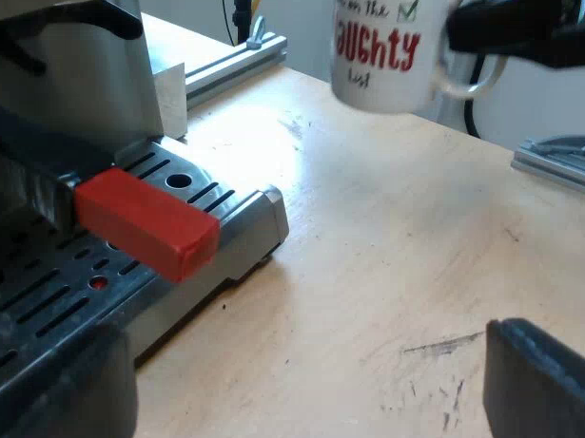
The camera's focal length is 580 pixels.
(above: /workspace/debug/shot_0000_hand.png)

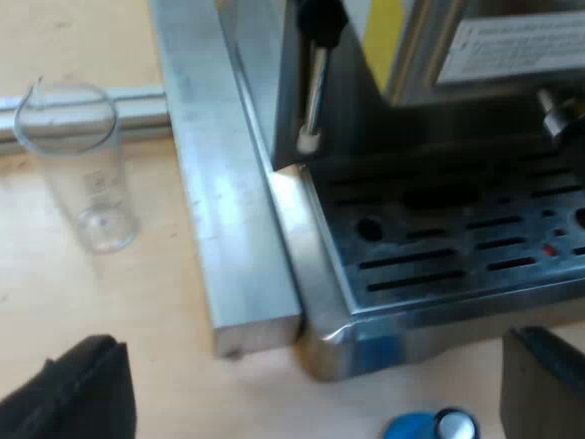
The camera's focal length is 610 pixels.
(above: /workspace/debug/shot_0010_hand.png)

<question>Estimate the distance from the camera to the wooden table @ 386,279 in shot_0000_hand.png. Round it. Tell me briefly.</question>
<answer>Roughly 18 in from the viewpoint.</answer>
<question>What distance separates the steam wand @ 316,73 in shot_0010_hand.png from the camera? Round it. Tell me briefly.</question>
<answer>13 in or so.</answer>
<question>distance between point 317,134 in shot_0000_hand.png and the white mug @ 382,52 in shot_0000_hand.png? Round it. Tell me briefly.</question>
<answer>Estimated: 10 in.</answer>
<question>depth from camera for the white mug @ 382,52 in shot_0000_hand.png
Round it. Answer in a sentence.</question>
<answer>That's 15 in.</answer>
